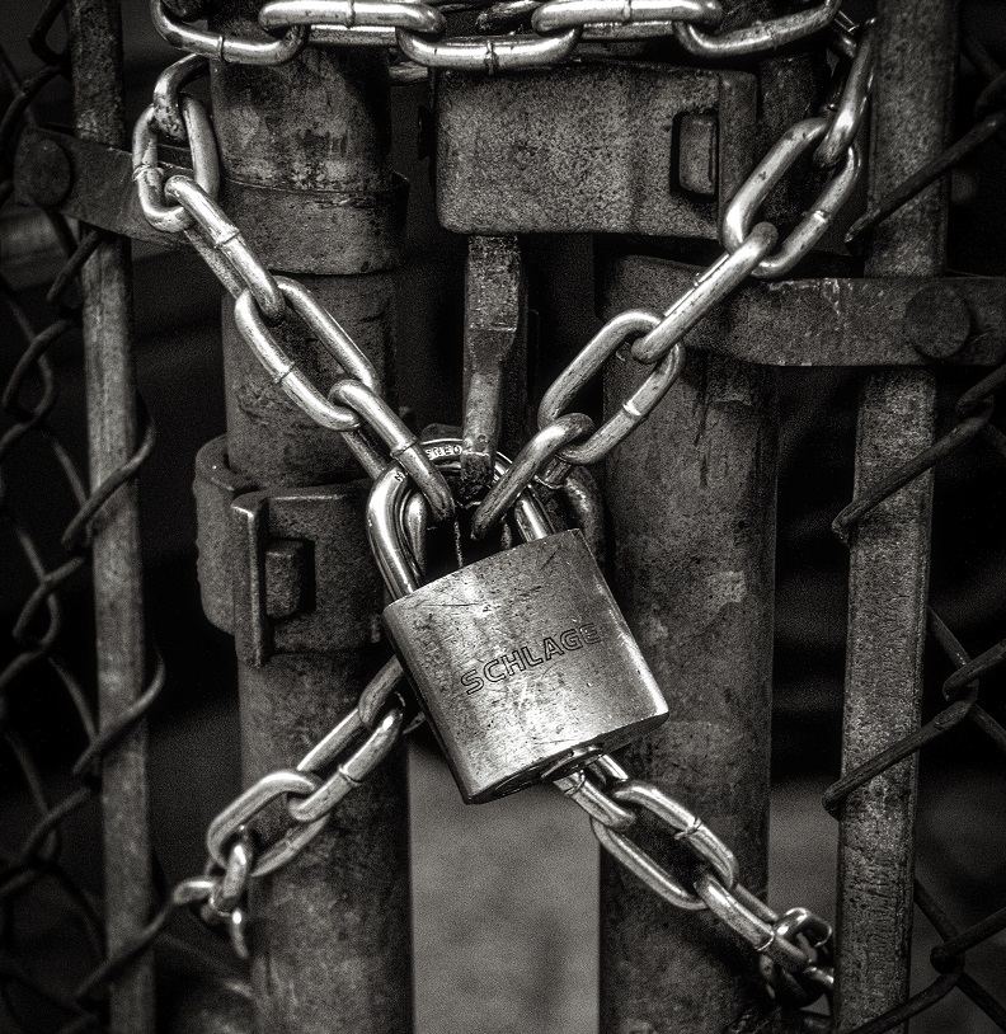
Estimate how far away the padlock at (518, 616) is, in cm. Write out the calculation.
Endpoints: (394, 465), (541, 781)
Actual size ≈ 7.7 cm
Size in pixels = √((541 − 394)² + (781 − 465)²) = 349 px
Focal length ≈ 3690 px
Distance from the camera = focal length × actual size ÷ size in pixels = 3690 × 7.7 ÷ 349 = 81.4 cm
